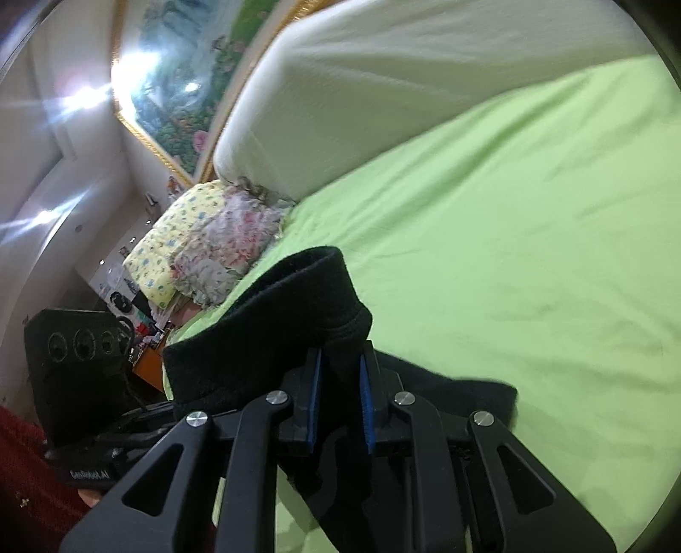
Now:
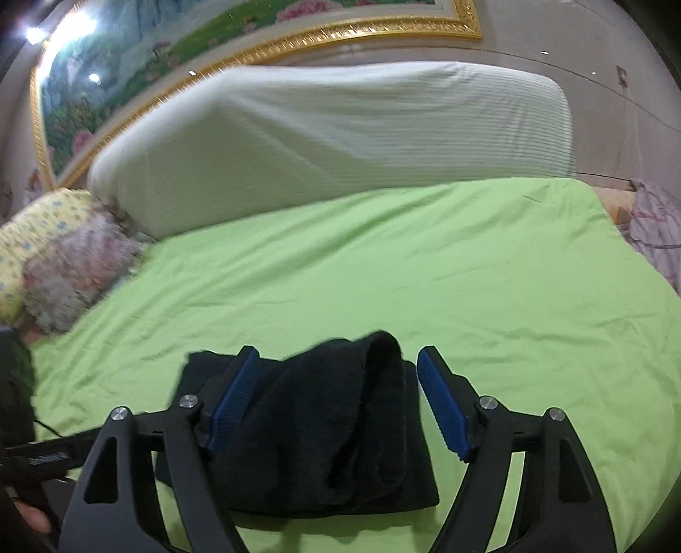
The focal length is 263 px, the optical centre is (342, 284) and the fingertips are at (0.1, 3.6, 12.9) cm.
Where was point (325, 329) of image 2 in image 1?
[444, 290]
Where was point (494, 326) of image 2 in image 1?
[665, 311]
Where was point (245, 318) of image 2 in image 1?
[363, 277]
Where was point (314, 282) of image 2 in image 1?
[440, 224]
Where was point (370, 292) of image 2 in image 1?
[503, 235]
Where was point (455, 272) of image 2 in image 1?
[615, 197]
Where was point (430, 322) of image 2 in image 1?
[574, 291]
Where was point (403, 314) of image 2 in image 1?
[539, 273]
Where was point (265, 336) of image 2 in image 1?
[381, 297]
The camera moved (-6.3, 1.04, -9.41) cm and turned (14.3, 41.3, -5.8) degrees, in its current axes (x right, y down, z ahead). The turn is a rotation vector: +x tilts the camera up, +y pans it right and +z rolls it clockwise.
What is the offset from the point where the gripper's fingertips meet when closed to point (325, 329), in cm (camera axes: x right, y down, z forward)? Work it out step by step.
Match in image 1: (444, 290)
Lens distortion: small
Corrected for the turn = (444, 290) rotated by (-14.3, -41.3, 5.8) degrees = (240, 361)
Parallax in x = 240 - 325 = -85 px
Pixels from centre = 240 - 342 = -102 px
Depth = (focal length * move right - pixels from centre * move ahead) / parallax = (263 * (-6.3) - (-102) * (-9.41)) / (-85) = (-1656.9 - 959.82) / (-85) = -2616.72 / (-85) = 30.8 cm
Right of the camera = (x - centre x) * depth / focal length = (325 - 342) * 30.8 / 263 = -2.0 cm
Down from the camera = (y - centre y) * depth / focal length = (329 - 284) * 30.8 / 263 = 5.3 cm
Offset = (right, down, depth) - fingertips = (-2.0, 5.3, 30.8) - (0.1, 3.6, 12.9) = (-2.1, 1.7, 17.9) cm
If I closed now, would that point be between the fingertips? no
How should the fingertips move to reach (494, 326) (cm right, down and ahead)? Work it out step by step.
Match in image 1: (665, 311)
Lens distortion: too large to triangulate
Depth by eye: about 24.8 cm
Right of the camera: about 16.5 cm
Down from the camera: about 4.6 cm
Offset = (right, down, depth) - fingertips = (16.5, 4.6, 24.8) - (0.1, 3.6, 12.9) = (16.4, 1.0, 11.9) cm
If I closed now, would that point be between the fingertips? no
